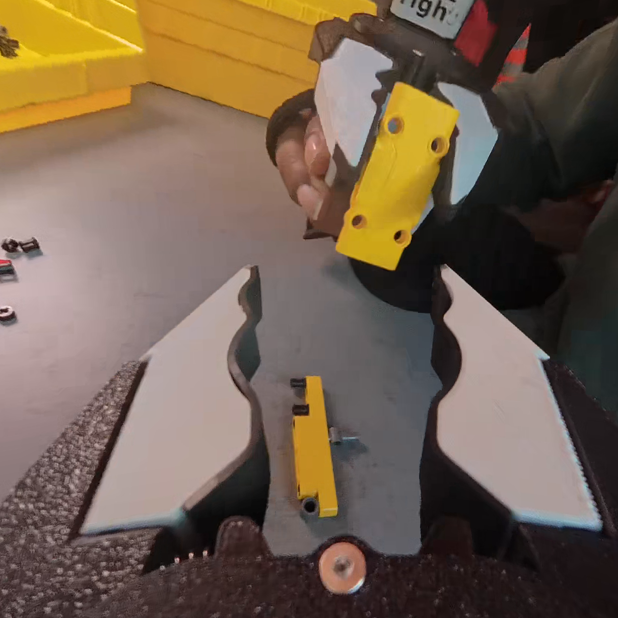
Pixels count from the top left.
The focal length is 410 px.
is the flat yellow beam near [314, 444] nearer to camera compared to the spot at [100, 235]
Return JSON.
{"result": true}
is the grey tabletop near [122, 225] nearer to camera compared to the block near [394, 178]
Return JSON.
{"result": false}
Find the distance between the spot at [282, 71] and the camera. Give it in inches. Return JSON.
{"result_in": 16.1}
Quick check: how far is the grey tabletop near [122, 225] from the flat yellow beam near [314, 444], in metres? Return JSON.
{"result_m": 0.201}
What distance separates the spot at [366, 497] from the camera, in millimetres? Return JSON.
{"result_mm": 187}
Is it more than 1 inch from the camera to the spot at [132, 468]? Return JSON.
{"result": true}
